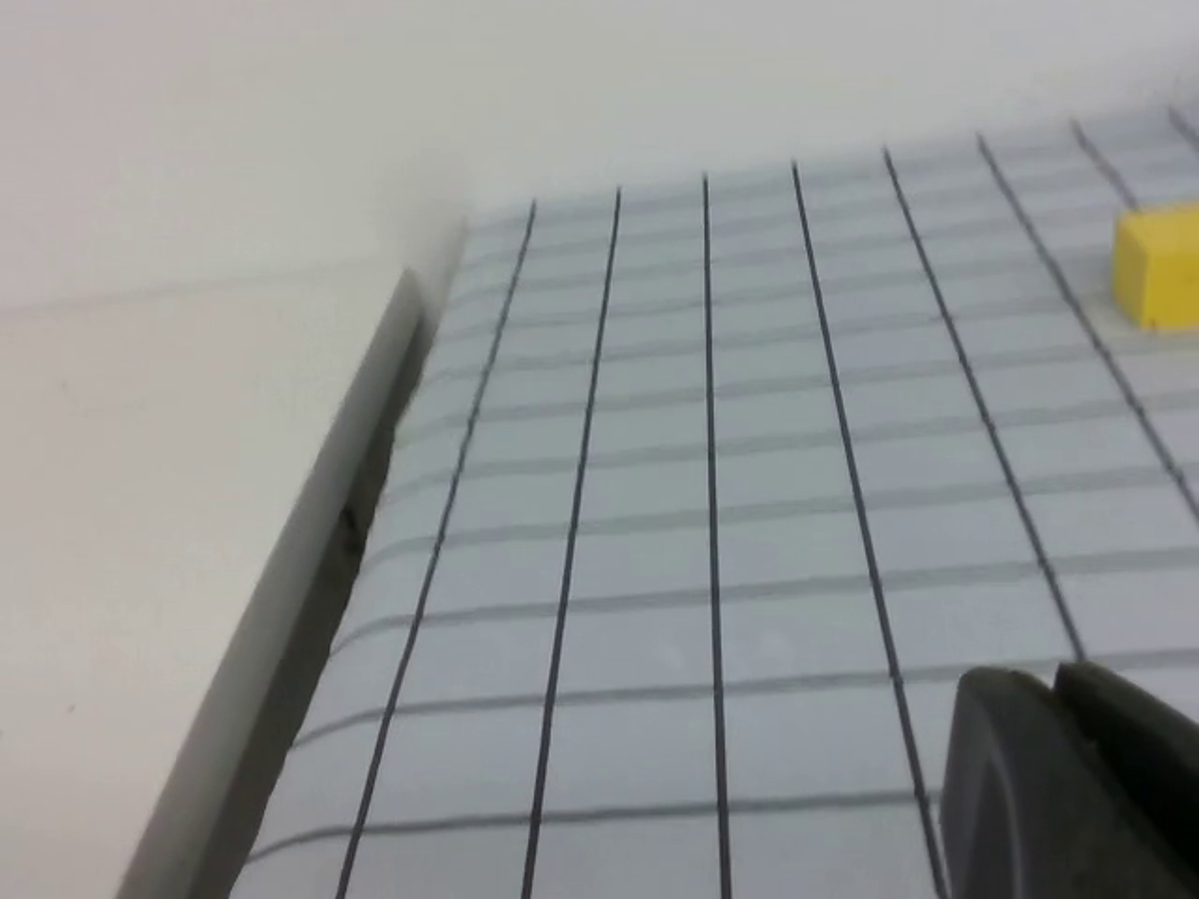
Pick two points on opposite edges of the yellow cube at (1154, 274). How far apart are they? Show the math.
True size ≈ 5.1 cm
Edges: (1154, 206), (1154, 330)
Apparent size = 330 - 206 = 124 px
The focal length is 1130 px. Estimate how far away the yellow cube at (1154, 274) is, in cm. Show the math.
Depth = focal length * true size / apparent size = 1130 * 5.1 / 124 = 46.5 cm
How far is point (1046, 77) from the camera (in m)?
0.62
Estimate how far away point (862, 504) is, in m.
0.40
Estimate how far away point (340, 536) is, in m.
0.52
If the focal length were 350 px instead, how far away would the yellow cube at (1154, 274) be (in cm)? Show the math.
Depth = focal length * true size / apparent size = 350 * 5.1 / 124 = 14.4 cm
